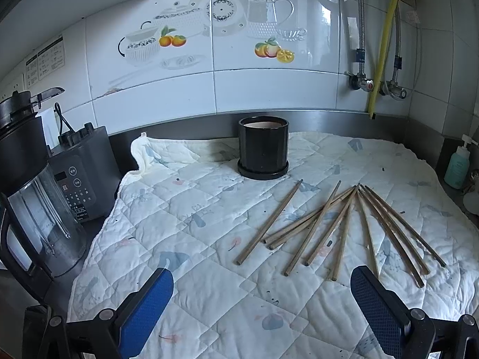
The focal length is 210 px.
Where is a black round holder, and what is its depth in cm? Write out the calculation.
Position in the image: (263, 135)
Endpoints: (239, 147), (287, 148)
Apparent size = √((287 - 239)² + (148 - 147)²) = 48 px
Actual size ≈ 9.6 cm
Distance from the camera = focal length × actual size / apparent size = 210 × 9.6 / 48 = 42.0 cm
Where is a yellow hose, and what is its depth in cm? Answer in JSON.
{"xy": [379, 74], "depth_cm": 46.4}
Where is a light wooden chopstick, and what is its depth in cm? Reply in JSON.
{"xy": [400, 219], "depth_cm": 32.2}
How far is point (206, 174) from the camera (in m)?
0.45
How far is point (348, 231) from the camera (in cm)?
31.1
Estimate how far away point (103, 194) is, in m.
0.34
